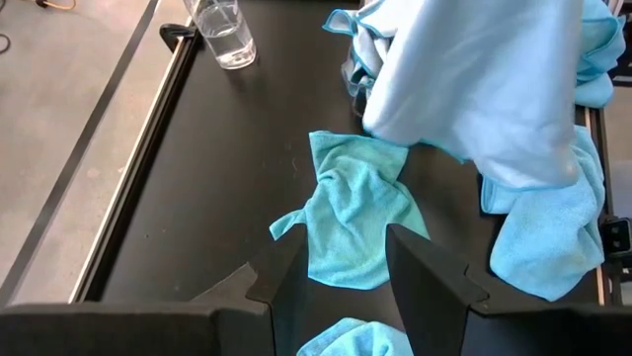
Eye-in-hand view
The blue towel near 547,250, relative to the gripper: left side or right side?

Right.

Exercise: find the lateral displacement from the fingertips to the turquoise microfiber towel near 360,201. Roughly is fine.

Right 0.05 m.

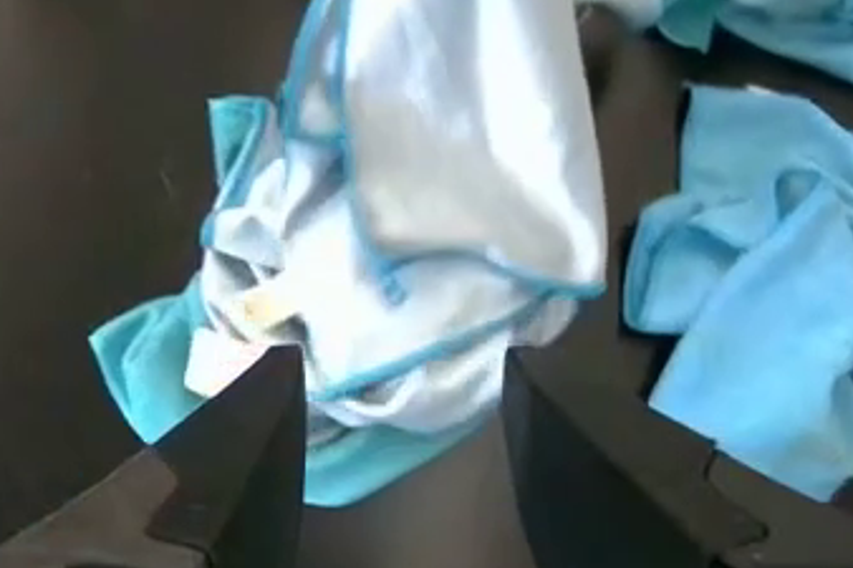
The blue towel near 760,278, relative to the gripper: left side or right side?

Right.

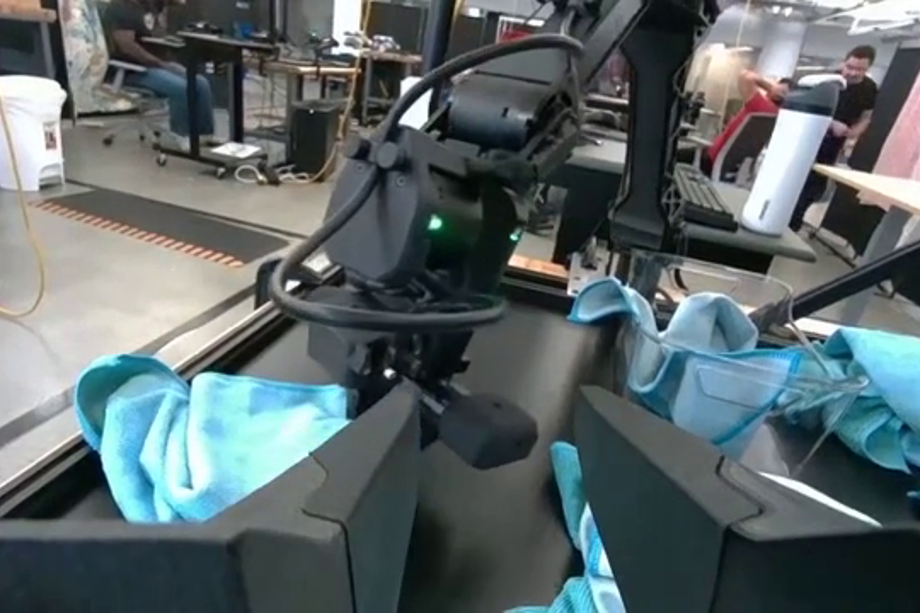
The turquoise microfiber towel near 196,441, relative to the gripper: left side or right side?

Left.

